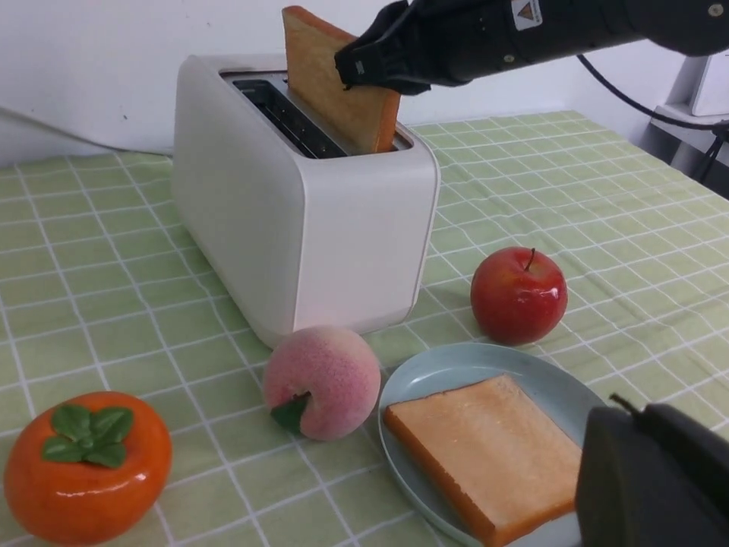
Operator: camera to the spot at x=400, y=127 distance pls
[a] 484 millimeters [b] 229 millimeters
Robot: a
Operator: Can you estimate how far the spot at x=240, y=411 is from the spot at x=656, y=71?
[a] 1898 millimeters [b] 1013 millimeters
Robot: b
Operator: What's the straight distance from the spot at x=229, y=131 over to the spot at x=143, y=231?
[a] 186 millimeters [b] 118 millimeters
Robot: a
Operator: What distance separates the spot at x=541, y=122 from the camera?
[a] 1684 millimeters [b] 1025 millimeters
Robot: b
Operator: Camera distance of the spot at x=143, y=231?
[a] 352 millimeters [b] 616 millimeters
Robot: b
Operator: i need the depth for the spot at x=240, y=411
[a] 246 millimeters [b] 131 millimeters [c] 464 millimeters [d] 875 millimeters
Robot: c
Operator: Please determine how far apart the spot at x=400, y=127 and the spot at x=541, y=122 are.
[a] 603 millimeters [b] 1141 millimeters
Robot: a
